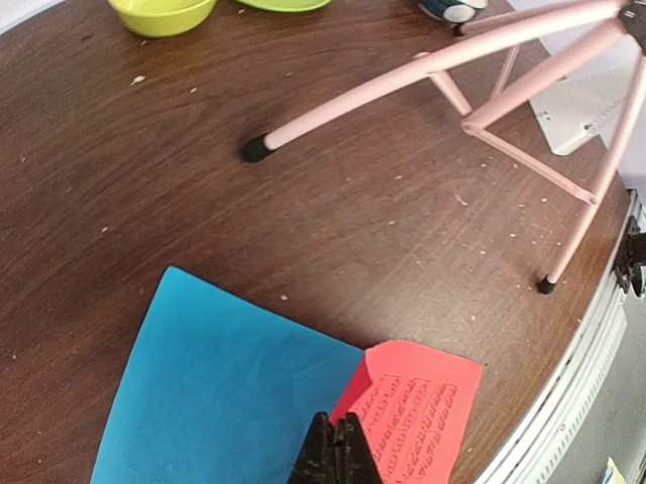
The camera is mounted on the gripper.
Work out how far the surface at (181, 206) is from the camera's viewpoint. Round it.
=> I'd estimate 25 cm.
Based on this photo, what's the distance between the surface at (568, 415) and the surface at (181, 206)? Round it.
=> Around 53 cm.
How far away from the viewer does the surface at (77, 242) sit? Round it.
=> The surface at (77, 242) sits about 21 cm away.
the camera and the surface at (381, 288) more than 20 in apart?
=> no
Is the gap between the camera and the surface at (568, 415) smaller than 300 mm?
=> no
